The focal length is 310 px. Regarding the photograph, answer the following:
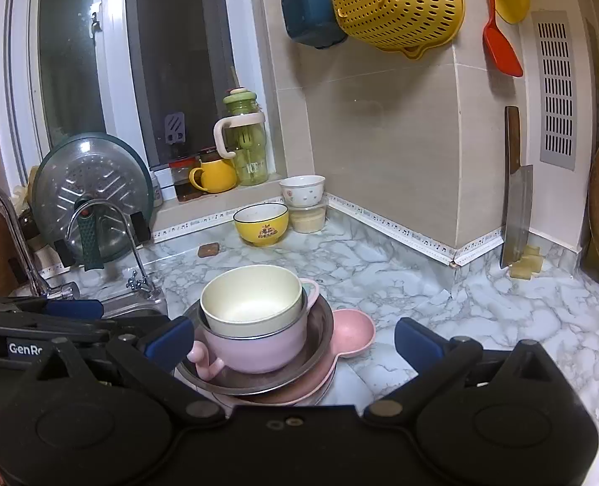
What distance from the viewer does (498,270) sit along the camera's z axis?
1.635ft

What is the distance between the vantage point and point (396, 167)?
52.4 cm

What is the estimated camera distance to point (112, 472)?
1.28 inches

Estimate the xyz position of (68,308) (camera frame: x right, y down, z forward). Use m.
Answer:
(-0.177, 0.050, 0.186)

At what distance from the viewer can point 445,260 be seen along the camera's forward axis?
45.8cm

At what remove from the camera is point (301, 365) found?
0.298 metres

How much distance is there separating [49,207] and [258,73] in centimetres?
65.1

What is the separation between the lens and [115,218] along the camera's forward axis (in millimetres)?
622

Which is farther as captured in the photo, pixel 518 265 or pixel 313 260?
pixel 313 260

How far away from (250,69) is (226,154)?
28.0cm

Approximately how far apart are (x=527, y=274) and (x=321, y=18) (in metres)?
0.607

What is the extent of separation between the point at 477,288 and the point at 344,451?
1.695 feet

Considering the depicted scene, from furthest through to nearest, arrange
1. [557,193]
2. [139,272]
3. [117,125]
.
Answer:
[117,125] → [139,272] → [557,193]

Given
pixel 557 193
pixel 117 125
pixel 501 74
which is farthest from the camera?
pixel 117 125

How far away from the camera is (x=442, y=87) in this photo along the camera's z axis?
367 millimetres

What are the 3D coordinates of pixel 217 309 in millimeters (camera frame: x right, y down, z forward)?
(-95, 77, 343)

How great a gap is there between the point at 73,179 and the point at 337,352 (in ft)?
2.195

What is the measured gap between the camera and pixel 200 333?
310 mm

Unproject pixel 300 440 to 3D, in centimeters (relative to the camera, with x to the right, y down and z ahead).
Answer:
(0.0, 3.6, 4.8)

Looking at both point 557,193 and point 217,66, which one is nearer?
point 557,193

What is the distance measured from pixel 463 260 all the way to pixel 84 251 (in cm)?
72.8

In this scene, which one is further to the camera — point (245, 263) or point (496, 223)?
point (245, 263)

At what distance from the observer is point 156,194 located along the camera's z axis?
729mm
